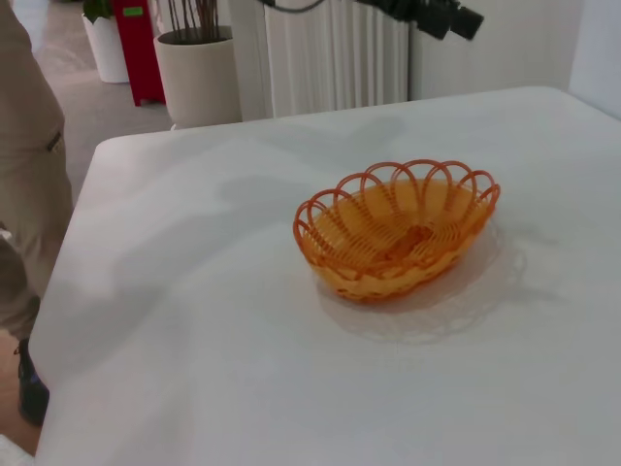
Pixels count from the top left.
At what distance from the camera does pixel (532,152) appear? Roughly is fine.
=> 609 millimetres
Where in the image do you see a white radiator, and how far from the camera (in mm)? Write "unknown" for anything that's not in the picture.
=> (330,53), 1883 millimetres
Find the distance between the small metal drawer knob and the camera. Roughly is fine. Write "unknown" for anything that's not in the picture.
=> unknown
